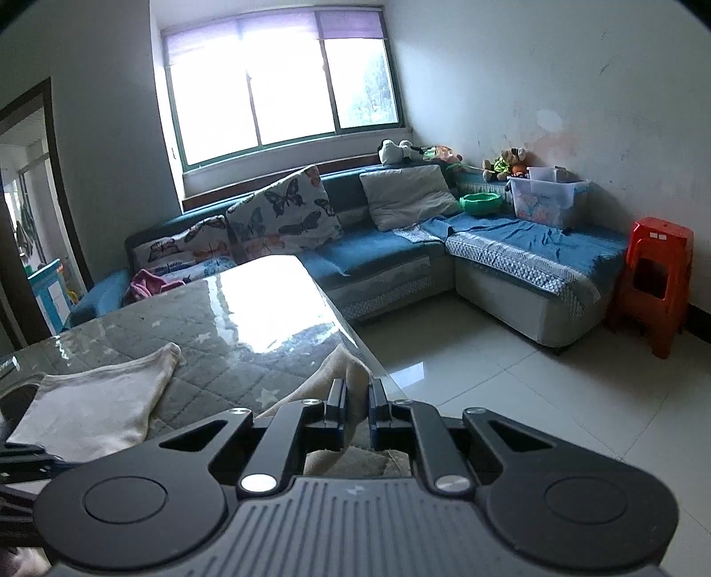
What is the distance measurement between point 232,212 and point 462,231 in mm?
1309

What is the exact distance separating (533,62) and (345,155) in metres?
1.80

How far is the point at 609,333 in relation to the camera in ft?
4.04

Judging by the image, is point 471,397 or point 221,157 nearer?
point 471,397

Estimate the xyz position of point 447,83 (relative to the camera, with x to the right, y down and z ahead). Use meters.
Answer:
(0.727, -1.752, 2.103)

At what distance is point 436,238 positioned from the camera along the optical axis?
5.493 feet

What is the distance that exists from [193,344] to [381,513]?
0.41m

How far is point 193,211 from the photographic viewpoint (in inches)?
77.42

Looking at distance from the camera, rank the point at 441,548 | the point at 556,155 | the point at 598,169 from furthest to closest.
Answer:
the point at 556,155, the point at 598,169, the point at 441,548

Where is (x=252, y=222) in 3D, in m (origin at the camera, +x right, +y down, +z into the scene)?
(-0.604, -0.493, 1.840)

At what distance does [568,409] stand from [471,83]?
2.19 m

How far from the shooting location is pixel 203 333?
1.379ft

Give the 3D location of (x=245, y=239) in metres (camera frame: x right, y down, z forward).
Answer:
(-0.647, -0.393, 1.841)

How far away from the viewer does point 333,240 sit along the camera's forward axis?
1.95m

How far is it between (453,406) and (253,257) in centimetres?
133.4

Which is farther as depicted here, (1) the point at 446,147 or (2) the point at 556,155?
(1) the point at 446,147

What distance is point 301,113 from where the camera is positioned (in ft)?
8.45

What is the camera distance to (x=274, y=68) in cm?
231.7

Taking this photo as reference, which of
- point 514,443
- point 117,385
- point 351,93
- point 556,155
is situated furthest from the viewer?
point 351,93

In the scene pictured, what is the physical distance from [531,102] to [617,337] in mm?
1431

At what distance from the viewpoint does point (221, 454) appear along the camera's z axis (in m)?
0.07

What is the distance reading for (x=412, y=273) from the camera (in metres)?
1.63

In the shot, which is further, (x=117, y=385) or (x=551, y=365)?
(x=551, y=365)
